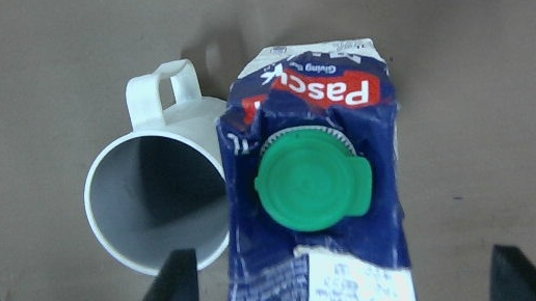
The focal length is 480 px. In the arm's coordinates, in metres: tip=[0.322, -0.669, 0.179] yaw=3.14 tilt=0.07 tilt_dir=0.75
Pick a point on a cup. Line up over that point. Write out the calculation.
Cup: at (154, 189)
Going straight down, the gripper lands at: (340, 248)
Error right in the image ≈ -0.121 m
Error up in the image ≈ -0.034 m (measured parallel to the ground, though from here the point appears above the landing spot)
Image right, in the arm's axes = (cos(yaw), sin(yaw)) = (cos(3.14), sin(3.14)) = (-1.000, 0.002)
Image up, in the arm's axes = (-sin(yaw), cos(yaw)) = (-0.002, -1.000)
Move = error right * image right + error up * image up = -0.121 * (-1.000, 0.002) + (-0.034) * (-0.002, -1.000) = (0.121, 0.034) m
Goal = tip + move = (0.322, -0.669) + (0.121, 0.034) = (0.443, -0.635) m
Distance to move = sqrt(0.121^2 + 0.034^2) = 0.126 m
Lined up before moving (within 0.02 m)? 0.126 >= 0.02, so no
